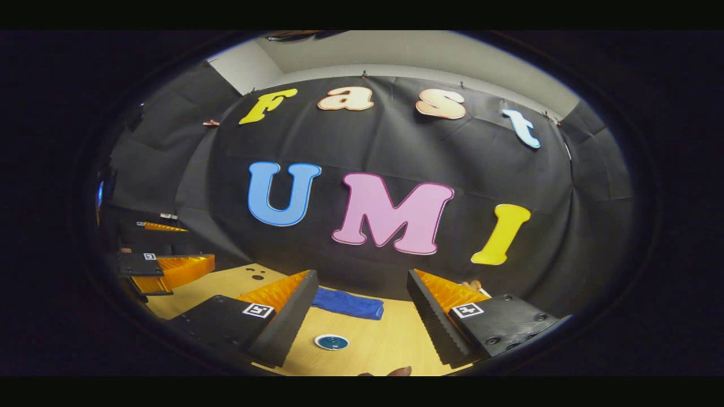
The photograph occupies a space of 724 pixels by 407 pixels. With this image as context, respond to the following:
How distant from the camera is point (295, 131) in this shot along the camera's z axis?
770 millimetres

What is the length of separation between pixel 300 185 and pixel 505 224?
0.862m

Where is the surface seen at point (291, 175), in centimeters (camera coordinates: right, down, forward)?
(-31.3, -16.0, 72.5)

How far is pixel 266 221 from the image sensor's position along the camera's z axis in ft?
2.341

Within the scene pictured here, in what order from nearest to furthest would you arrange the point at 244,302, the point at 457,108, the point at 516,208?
the point at 244,302 → the point at 516,208 → the point at 457,108

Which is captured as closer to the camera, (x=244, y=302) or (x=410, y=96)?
(x=244, y=302)

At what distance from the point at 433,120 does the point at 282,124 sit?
761mm

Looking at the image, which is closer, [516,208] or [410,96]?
[516,208]

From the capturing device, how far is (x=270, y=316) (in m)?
0.065

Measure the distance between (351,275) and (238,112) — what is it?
1.445 meters

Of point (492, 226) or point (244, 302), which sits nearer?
point (244, 302)

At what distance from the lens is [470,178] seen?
24.27 inches

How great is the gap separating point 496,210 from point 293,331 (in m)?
0.757

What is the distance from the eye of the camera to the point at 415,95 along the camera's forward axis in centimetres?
73.8

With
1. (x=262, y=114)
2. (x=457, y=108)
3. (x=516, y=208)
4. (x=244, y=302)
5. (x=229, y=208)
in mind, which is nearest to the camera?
(x=244, y=302)

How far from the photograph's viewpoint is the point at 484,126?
2.074 feet

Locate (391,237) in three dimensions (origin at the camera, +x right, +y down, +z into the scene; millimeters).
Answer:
(103, 122, 641)

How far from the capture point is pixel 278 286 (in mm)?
107

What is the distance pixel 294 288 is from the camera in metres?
0.108

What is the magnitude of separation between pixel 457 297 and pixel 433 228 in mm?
565

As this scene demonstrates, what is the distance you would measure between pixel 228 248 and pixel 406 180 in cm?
100.1

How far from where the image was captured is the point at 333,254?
683mm

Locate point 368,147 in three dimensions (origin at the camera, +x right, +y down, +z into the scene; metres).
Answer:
(0.022, -0.291, 0.719)
